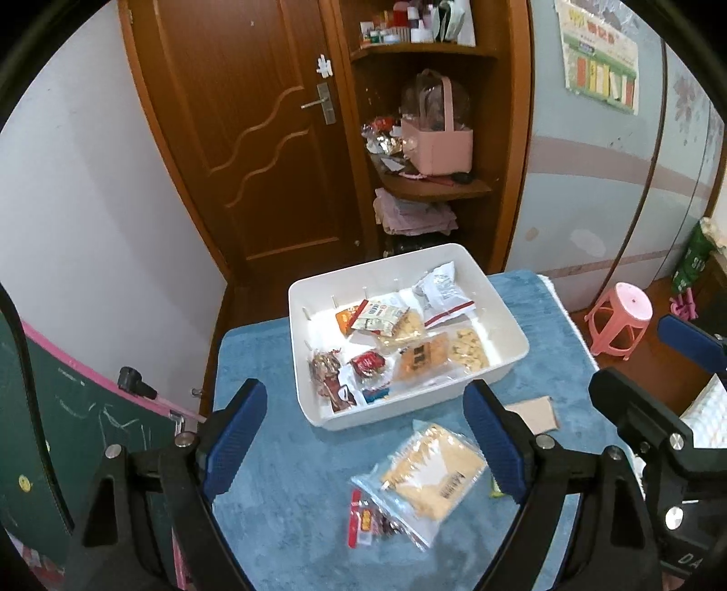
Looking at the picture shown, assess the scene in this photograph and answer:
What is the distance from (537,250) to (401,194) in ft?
1.712

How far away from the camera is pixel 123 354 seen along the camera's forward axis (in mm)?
670

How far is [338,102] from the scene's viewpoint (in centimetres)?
91.6

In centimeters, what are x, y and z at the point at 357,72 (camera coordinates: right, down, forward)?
(-1.4, -92.7, 81.1)

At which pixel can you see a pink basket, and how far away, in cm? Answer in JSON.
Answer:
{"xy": [439, 146], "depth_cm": 68.0}

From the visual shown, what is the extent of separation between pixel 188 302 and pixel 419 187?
1091mm

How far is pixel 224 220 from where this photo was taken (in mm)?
1263

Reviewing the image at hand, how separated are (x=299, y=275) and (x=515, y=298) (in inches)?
51.19

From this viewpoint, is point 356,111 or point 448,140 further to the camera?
point 356,111

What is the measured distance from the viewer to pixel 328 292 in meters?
0.491

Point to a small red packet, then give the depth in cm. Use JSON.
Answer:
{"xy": [361, 523], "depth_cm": 27.4}

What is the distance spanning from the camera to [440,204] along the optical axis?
1034 millimetres

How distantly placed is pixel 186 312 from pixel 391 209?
100.4 centimetres

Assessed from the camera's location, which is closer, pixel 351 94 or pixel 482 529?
pixel 482 529

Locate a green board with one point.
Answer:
[68, 432]

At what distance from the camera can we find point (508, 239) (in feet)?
2.451

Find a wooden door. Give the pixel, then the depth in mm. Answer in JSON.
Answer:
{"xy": [255, 137], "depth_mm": 982}

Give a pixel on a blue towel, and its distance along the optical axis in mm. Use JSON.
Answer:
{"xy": [282, 478], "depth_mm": 335}

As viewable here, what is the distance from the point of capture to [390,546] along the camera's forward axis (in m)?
0.258

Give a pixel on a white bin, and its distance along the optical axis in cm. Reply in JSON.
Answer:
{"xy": [505, 368], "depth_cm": 33.6}

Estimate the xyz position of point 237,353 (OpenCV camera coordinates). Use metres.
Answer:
(-0.231, 0.083, 0.487)

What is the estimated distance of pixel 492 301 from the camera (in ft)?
1.314

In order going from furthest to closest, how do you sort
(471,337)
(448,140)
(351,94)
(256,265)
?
1. (256,265)
2. (351,94)
3. (448,140)
4. (471,337)
